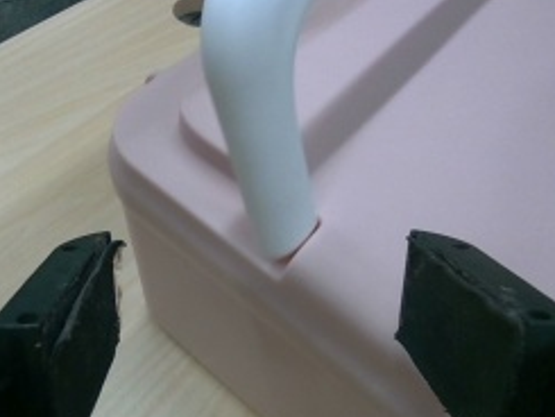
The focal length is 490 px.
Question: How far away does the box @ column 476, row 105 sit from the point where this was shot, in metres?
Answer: 0.187 metres

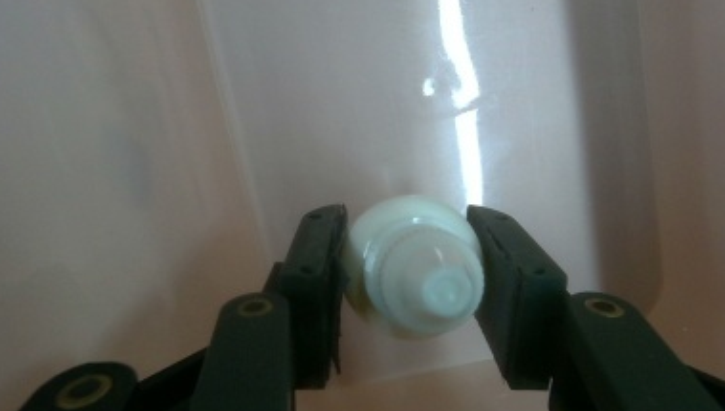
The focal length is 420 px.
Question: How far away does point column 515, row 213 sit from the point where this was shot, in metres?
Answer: 0.153 metres

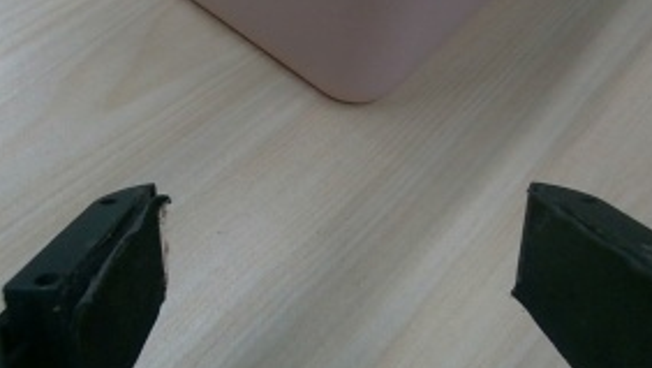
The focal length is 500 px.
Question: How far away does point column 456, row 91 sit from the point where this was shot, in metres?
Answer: 0.211 metres

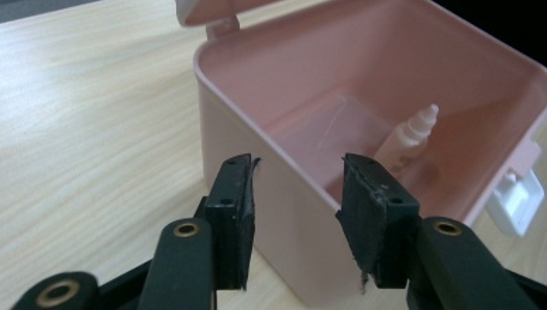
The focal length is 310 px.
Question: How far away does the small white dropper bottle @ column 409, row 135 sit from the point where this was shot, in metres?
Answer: 0.255 metres

